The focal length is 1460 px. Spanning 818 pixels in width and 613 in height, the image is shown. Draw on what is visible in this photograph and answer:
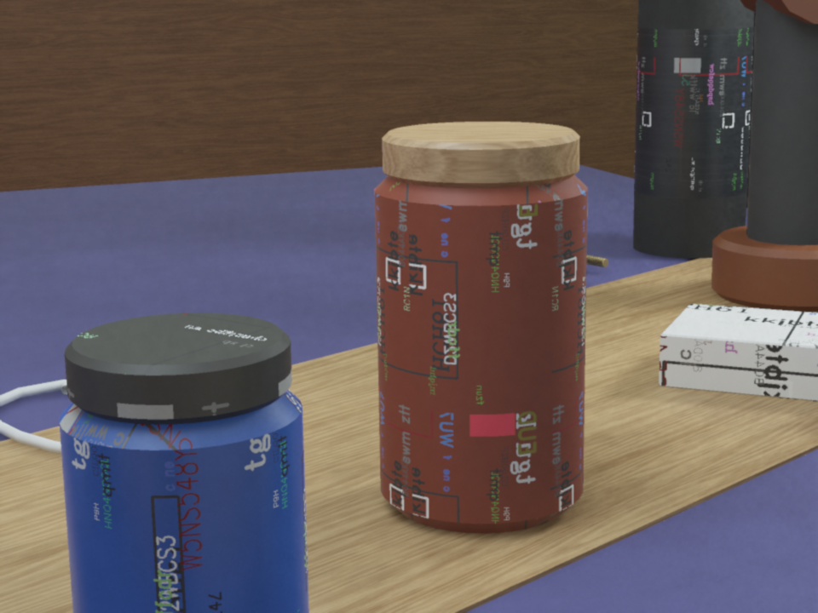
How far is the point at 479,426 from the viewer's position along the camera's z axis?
19.37 inches

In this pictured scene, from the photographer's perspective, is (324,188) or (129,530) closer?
(129,530)

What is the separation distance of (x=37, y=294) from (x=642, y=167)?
40.3cm

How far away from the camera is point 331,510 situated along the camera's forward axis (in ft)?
1.74

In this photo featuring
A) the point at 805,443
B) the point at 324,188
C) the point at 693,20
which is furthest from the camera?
the point at 324,188

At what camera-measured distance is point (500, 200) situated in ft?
1.56

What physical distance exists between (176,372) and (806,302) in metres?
0.54

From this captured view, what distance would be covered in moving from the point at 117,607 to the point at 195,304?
51.1cm

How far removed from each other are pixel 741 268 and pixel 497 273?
382 millimetres

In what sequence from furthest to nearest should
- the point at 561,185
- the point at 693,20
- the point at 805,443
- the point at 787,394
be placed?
the point at 693,20 > the point at 787,394 > the point at 805,443 > the point at 561,185

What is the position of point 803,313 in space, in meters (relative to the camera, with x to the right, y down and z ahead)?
(0.192, 0.004, 0.707)

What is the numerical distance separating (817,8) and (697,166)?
18.7 cm

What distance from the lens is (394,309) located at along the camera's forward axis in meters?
0.50

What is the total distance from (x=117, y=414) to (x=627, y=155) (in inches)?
186.08

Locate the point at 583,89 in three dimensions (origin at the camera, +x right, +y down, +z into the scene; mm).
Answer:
(580, -722, 4842)

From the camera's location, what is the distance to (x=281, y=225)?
3.690 ft

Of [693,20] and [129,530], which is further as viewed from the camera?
[693,20]

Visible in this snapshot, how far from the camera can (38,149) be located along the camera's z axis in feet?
13.35

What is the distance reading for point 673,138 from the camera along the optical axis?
0.95 m

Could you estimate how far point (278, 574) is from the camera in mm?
371

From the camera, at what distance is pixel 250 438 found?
1.172 feet

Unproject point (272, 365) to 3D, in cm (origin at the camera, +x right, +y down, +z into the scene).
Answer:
(-3.4, 1.5, 36.3)
